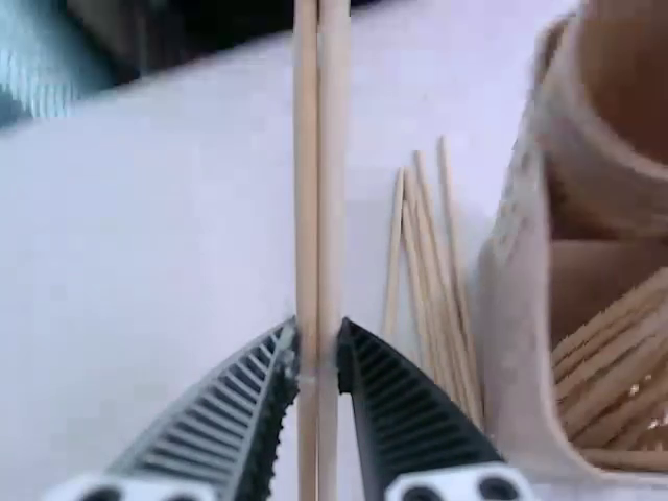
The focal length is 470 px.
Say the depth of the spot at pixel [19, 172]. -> 37.4 centimeters
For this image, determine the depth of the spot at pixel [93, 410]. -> 30.3 centimeters
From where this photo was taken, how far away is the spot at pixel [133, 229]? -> 33.9 centimeters
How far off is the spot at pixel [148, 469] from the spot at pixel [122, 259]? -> 28.1 centimeters
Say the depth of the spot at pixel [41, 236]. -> 35.3 centimeters
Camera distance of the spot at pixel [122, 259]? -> 33.3 centimeters
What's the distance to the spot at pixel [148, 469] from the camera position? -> 8.0 centimeters
